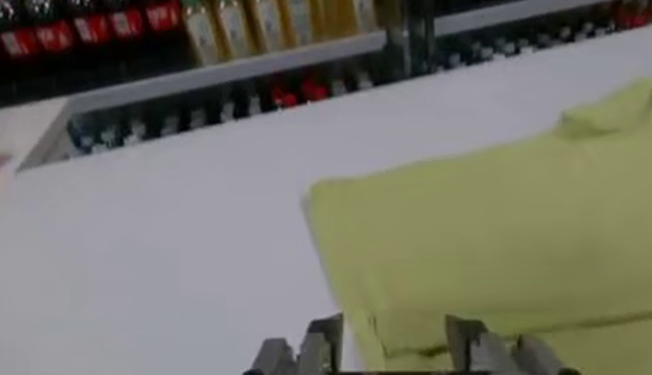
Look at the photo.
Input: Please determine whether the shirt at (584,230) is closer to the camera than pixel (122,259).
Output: yes
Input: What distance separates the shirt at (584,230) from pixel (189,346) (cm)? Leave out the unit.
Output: 30.5
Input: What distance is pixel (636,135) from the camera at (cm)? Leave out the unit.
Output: 44.9
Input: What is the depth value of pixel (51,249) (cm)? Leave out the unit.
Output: 46.2
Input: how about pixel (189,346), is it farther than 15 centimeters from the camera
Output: yes
